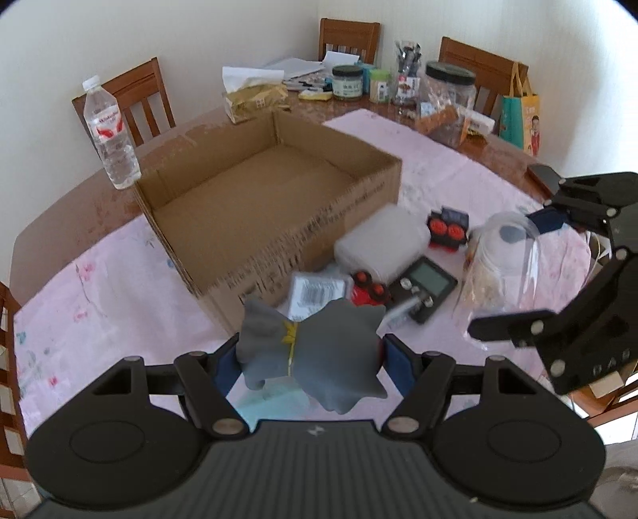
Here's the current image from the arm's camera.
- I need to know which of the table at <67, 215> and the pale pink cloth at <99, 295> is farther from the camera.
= table
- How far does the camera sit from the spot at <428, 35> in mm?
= 906
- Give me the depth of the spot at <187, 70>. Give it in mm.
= 1008
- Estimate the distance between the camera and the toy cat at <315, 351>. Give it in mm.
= 129
